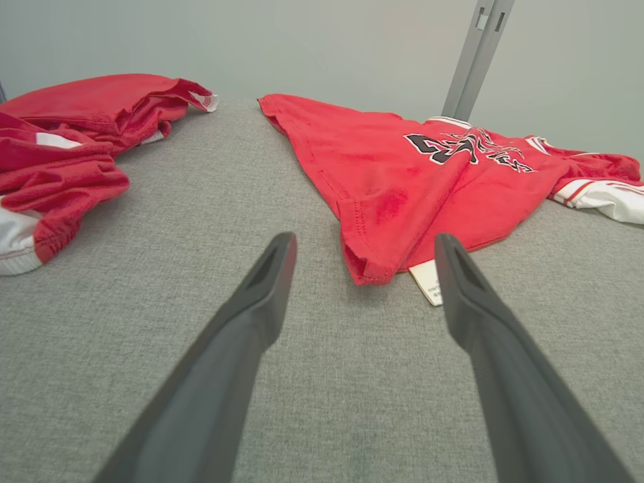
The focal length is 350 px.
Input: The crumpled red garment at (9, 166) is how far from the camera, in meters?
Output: 0.200 meters.
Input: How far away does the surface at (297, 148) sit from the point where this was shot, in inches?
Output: 12.2 inches.
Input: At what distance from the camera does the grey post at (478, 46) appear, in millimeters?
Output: 658 millimeters.
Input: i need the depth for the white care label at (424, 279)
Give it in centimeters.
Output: 22.1 centimeters.
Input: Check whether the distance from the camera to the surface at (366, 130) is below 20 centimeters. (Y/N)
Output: N.
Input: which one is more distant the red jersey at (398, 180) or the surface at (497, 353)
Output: The red jersey at (398, 180).
